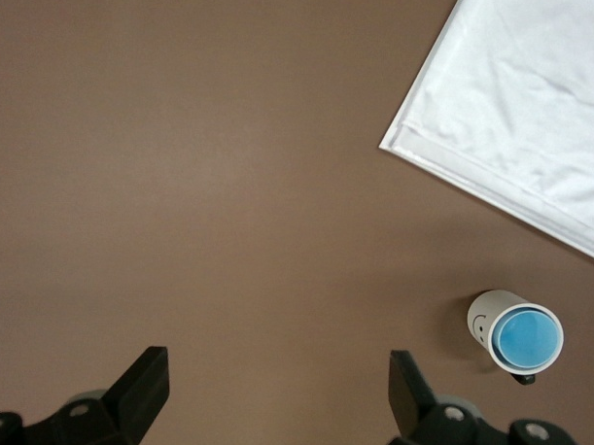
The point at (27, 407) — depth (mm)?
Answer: Close to 614mm.
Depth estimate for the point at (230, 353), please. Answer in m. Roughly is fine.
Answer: About 0.59m.
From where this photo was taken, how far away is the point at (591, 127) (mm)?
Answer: Around 525mm.
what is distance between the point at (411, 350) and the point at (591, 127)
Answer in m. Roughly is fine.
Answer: My estimate is 0.41m.
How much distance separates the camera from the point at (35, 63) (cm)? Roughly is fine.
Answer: Its depth is about 57cm.
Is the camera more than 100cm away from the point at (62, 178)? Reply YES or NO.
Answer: NO
